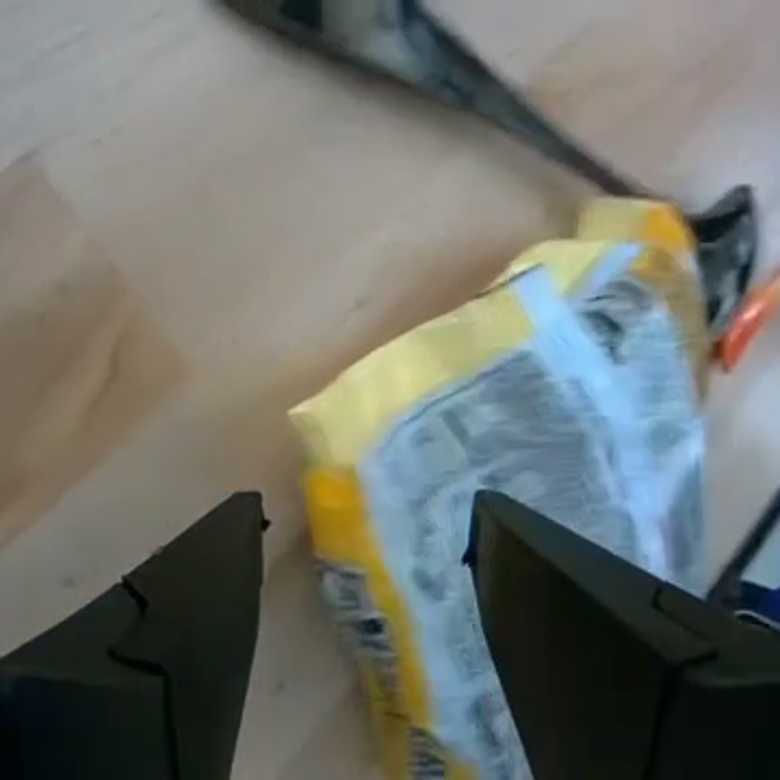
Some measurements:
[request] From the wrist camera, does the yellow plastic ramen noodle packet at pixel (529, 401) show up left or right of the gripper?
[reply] right
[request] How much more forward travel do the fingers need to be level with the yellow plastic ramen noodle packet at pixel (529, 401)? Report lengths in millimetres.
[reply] 24 mm
